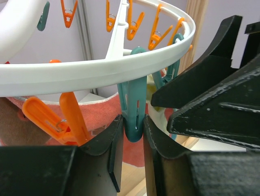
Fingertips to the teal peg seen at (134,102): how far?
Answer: 1.3 inches
